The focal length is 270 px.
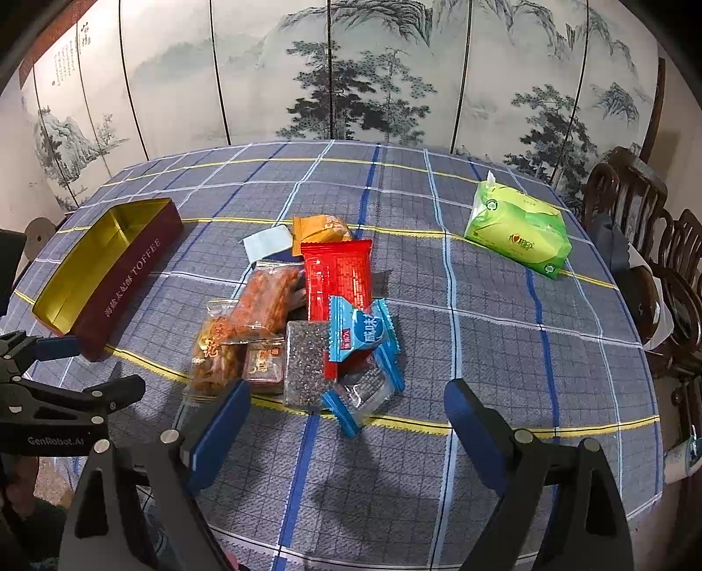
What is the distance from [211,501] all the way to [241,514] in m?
0.024

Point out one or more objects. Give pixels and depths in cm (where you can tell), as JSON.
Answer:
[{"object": "painted folding screen", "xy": [351, 70]}, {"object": "green tissue pack", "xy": [518, 231], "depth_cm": 25.5}, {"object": "dark seed bar", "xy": [305, 360], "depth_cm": 17.2}, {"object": "blue packet", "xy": [362, 327], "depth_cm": 17.7}, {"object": "red packet", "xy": [338, 275], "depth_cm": 22.0}, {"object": "orange packet", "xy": [320, 229], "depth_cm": 26.1}]

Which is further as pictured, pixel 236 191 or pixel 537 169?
pixel 537 169

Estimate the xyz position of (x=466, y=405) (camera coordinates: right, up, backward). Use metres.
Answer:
(0.045, -0.038, -0.089)

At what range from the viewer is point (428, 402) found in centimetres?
18.5

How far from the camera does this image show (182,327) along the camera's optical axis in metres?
0.225

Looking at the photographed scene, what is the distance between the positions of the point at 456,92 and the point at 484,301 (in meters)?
0.961

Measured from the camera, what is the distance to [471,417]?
0.273 ft

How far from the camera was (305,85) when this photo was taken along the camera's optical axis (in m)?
0.748

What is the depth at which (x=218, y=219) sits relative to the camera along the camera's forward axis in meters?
0.334

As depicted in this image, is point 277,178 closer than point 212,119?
Yes

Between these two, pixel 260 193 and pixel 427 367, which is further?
pixel 260 193

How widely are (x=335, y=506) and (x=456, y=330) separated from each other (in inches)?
6.74

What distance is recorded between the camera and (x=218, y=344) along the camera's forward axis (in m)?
0.189

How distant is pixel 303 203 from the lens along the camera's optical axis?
0.347 m

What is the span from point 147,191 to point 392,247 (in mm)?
538

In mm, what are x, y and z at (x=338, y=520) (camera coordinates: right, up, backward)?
(-4, -138, -132)

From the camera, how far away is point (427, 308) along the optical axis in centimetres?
24.0
